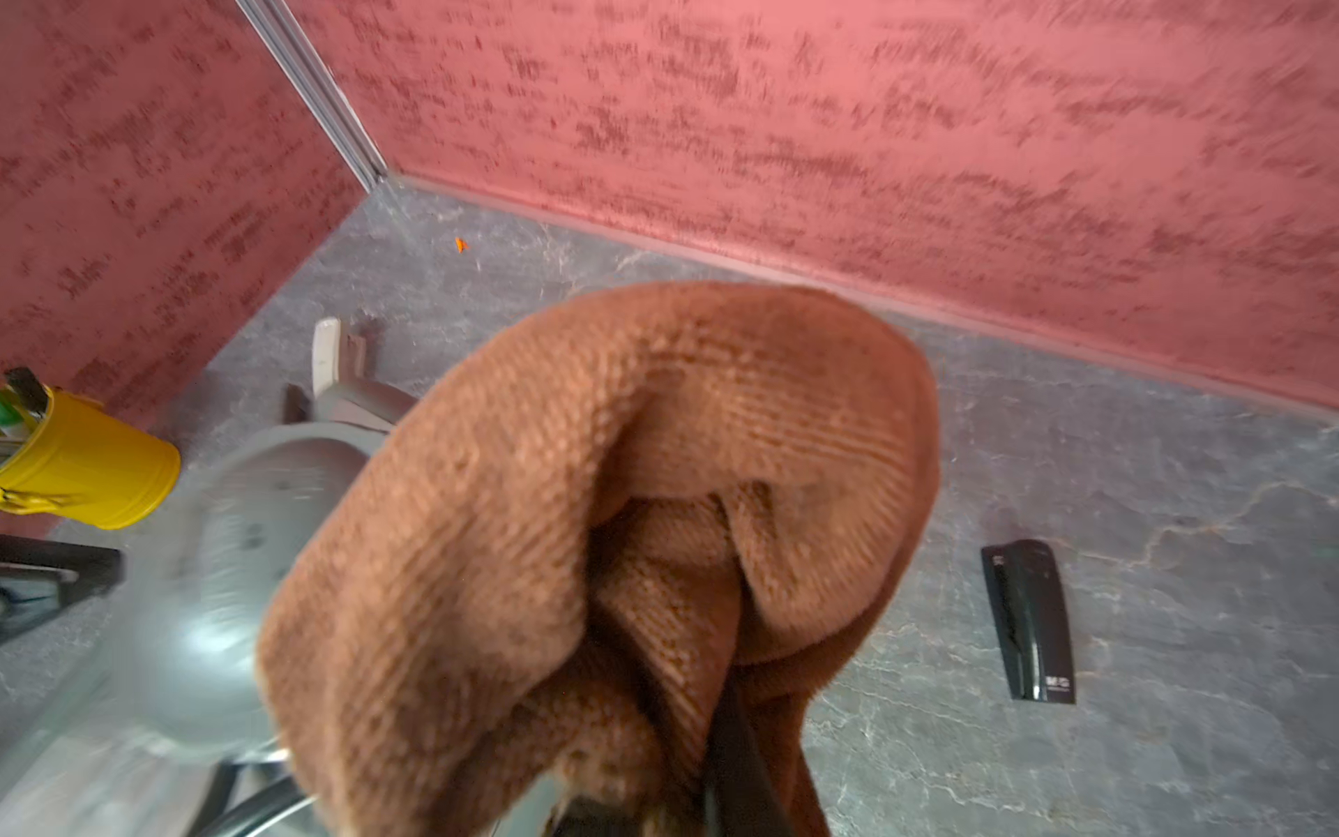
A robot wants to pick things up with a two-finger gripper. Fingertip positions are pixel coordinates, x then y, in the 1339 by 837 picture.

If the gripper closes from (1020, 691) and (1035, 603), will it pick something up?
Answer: No

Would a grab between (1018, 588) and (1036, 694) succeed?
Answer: No

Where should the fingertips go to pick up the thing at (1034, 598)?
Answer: [[977, 625], [1073, 635]]

